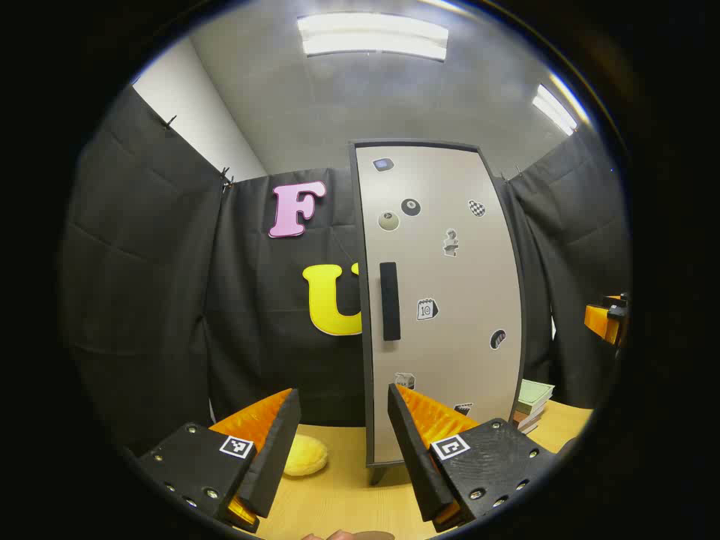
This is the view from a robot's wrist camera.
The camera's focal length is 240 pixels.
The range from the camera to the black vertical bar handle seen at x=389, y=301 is 461mm.
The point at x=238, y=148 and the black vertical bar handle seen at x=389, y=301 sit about 2658mm from each other.
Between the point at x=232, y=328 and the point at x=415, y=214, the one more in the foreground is the point at x=415, y=214.
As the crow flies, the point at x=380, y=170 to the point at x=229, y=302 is 865mm.
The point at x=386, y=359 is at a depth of 443mm.
